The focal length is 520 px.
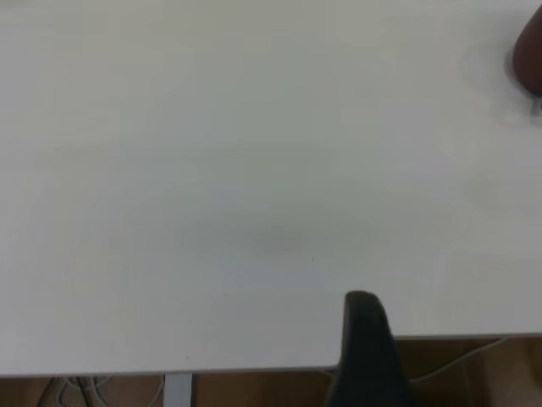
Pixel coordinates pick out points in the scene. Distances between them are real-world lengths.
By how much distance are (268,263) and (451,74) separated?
0.970 ft

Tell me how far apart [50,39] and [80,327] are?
33.8 cm

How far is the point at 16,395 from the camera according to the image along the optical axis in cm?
118.1

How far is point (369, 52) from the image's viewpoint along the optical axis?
1.929 ft

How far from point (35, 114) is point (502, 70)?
50.8 centimetres

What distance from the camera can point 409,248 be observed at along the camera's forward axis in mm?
495

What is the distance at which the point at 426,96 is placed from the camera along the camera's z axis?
564mm

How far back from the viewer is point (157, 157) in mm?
537

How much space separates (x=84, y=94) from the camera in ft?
1.864

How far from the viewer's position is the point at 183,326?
46.8cm

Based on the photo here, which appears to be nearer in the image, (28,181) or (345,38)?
(28,181)

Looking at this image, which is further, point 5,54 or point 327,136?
point 5,54

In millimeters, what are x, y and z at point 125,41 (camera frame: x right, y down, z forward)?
(-172, -192, 597)

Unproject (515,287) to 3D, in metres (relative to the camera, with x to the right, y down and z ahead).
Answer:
(0.218, 0.071, 0.480)

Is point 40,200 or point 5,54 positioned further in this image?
point 5,54

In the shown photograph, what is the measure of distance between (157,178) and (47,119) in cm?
14.2

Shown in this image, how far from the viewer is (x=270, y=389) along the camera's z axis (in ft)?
3.770
